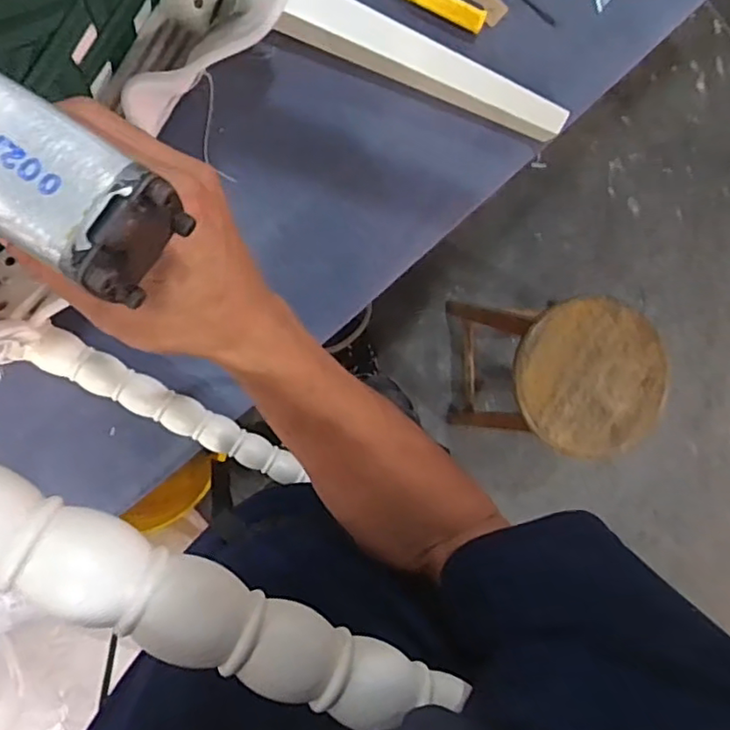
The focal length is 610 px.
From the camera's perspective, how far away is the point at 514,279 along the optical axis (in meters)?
1.433

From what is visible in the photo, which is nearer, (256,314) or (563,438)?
(256,314)

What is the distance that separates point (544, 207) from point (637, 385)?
635 millimetres

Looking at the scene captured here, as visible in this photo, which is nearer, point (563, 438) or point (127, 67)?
point (127, 67)

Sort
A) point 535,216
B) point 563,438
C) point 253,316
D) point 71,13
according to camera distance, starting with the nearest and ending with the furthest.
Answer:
point 253,316
point 71,13
point 563,438
point 535,216

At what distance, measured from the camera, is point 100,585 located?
0.717 feet

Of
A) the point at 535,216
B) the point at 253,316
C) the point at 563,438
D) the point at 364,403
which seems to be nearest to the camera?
the point at 253,316

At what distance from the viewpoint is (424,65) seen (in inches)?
25.53

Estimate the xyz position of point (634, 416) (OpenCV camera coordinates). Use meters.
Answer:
(0.453, 0.087, 1.016)

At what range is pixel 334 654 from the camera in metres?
0.241

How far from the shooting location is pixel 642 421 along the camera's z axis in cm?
101.8

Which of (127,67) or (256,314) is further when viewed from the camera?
(127,67)

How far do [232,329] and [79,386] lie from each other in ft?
1.359

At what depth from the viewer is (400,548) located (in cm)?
38.4

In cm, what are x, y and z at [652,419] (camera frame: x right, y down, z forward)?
(48.8, 9.2, 102.5)

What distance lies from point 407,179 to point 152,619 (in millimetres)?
563

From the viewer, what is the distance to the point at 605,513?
1450 mm

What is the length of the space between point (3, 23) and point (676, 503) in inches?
65.74

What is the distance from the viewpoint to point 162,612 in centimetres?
22.0

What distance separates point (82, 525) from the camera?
0.222 m

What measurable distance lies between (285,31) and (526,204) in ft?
3.253

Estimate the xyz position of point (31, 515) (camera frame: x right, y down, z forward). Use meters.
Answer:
(-0.117, 0.053, 0.214)

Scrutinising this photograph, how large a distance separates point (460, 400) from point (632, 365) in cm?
45.6
